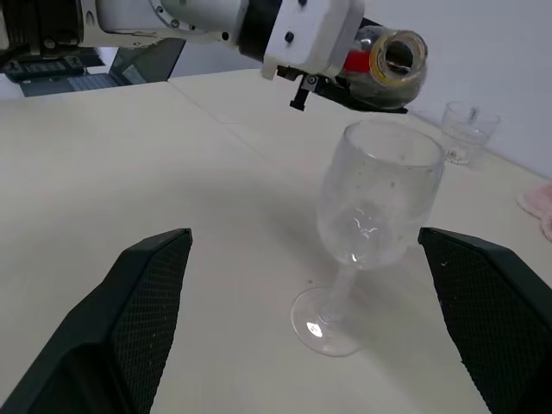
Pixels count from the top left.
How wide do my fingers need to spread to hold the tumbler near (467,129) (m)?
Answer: 0.081 metres.
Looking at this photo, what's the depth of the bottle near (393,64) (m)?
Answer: 0.204 metres.
